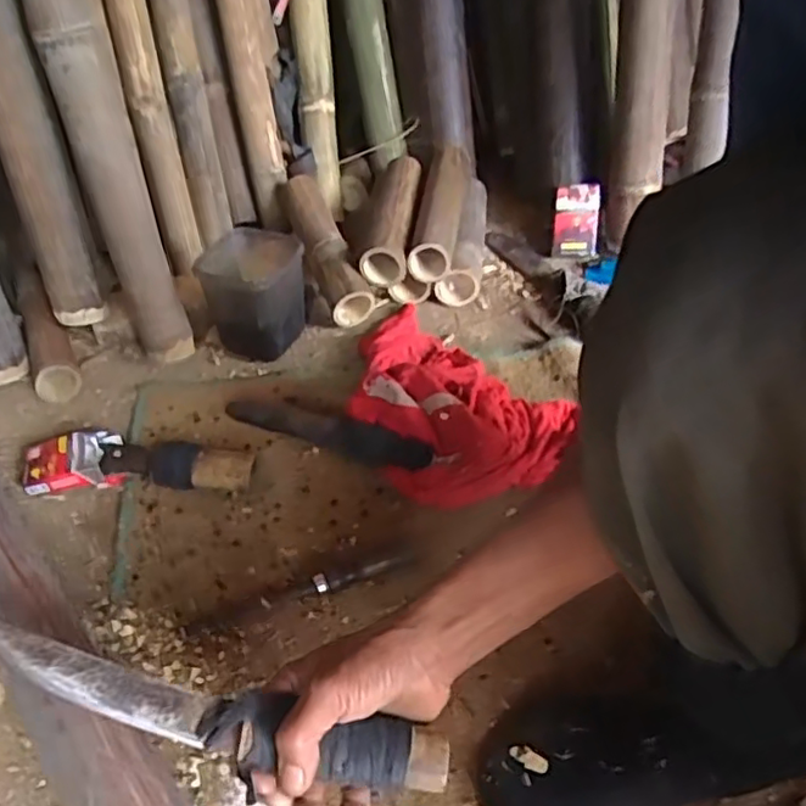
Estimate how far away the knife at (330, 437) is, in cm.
80.4
